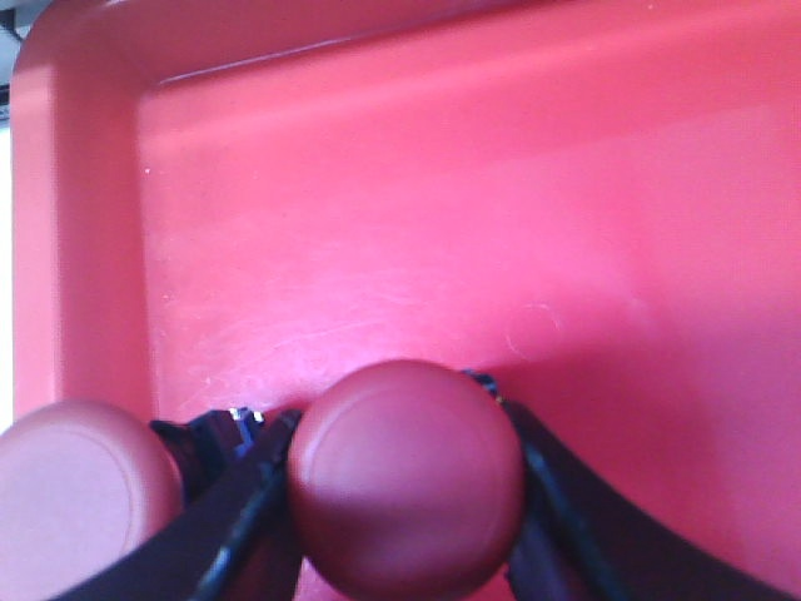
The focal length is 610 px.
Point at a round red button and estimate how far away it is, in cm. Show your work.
Location: (407, 481)
Endpoints: (289, 480), (526, 480)
Apparent span = 526 - 289 = 237 px
Actual span ≈ 3.4 cm
Depth = focal length · actual span / apparent span = 610 · 3.4 / 237 = 8.8 cm
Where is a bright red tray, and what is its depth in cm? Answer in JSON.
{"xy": [501, 188], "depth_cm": 18.7}
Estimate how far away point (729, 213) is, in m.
0.177
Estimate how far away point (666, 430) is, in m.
0.165
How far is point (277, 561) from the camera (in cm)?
7.1
